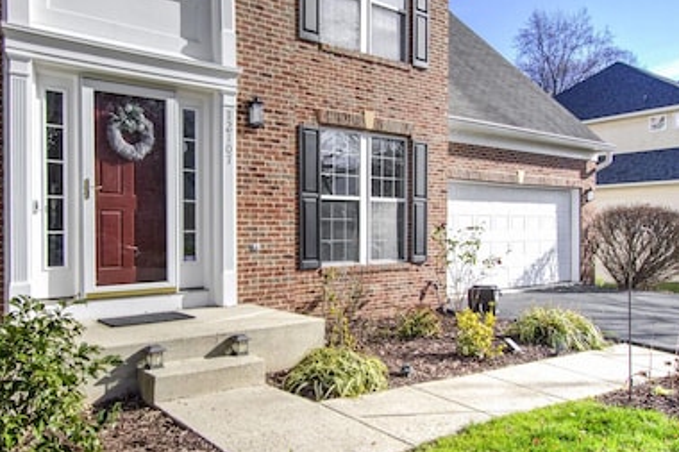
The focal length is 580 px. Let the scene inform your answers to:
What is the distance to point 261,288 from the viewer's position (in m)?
6.83

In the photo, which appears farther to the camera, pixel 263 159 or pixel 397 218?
pixel 397 218

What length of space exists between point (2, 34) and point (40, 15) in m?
0.45

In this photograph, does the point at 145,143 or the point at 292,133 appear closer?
the point at 145,143

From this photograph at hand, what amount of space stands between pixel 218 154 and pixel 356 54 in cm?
276

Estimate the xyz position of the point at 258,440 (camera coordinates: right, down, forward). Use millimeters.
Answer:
(-541, 1414, 3728)

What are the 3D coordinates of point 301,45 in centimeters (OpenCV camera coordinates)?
(-51, -229, 741)

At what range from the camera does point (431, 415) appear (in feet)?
14.9

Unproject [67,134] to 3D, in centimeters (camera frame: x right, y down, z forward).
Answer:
(-263, -87, 542)

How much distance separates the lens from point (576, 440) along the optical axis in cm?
410

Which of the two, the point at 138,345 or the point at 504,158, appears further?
the point at 504,158

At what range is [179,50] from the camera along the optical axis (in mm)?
6234

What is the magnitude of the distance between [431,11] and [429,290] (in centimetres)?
433

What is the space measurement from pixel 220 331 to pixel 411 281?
13.3 ft

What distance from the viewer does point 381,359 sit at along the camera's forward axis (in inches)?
246

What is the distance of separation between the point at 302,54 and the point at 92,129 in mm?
2979

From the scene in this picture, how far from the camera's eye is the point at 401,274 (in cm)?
851

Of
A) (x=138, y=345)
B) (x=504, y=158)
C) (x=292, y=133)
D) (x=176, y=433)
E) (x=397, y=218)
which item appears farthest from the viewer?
(x=504, y=158)

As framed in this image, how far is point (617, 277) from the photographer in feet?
46.9

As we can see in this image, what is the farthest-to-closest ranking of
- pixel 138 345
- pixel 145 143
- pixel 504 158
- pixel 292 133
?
pixel 504 158 → pixel 292 133 → pixel 145 143 → pixel 138 345

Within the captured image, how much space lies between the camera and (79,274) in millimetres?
5442

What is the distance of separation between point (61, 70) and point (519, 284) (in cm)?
937

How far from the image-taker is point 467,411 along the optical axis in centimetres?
466
